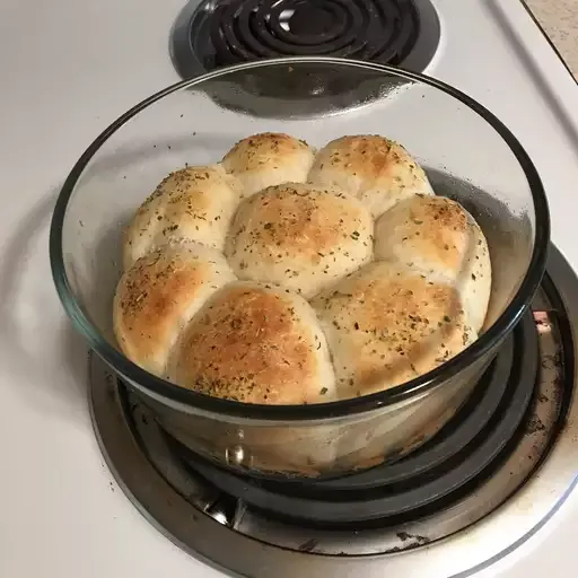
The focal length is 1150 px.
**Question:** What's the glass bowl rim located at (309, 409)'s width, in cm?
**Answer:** 20.1 cm

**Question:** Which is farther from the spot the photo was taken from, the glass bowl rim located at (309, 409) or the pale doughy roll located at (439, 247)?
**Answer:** the pale doughy roll

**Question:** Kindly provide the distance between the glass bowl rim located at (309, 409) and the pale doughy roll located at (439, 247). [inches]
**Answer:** 5.1 in

